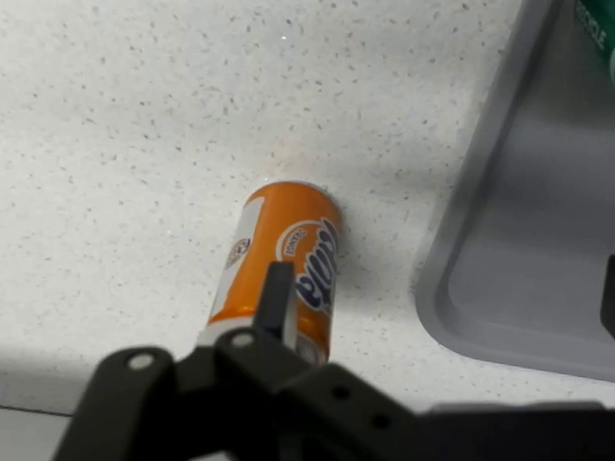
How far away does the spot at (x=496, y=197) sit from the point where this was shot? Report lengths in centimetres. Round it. 31 cm.
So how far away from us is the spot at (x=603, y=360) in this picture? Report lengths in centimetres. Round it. 37 cm.
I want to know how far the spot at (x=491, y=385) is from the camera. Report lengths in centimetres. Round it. 41 cm.
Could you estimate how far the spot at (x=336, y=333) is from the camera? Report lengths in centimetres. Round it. 39 cm.
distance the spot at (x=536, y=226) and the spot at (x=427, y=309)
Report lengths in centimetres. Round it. 8 cm.
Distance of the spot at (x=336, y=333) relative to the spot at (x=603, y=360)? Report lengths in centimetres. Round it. 18 cm.
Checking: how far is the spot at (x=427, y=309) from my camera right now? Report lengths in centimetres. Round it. 35 cm.
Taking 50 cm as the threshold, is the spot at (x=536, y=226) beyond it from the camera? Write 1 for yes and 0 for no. 0
